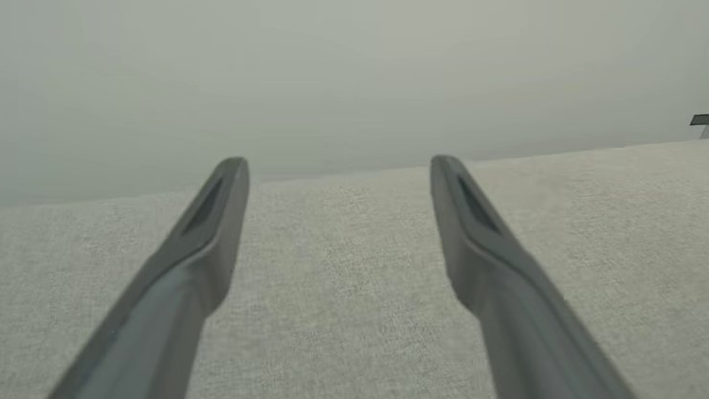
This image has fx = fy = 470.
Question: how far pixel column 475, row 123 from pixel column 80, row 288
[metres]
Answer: About 0.557 m

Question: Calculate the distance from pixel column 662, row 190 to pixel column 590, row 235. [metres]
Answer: About 0.129 m

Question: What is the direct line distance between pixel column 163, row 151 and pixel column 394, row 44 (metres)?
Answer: About 0.332 m

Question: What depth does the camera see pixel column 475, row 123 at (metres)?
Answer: About 0.681 m

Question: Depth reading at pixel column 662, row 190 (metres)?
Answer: About 0.430 m

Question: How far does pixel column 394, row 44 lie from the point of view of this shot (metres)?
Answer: About 0.574 m

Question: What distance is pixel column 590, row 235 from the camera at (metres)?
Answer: About 0.358 m

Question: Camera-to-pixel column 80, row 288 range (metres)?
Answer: About 0.275 m

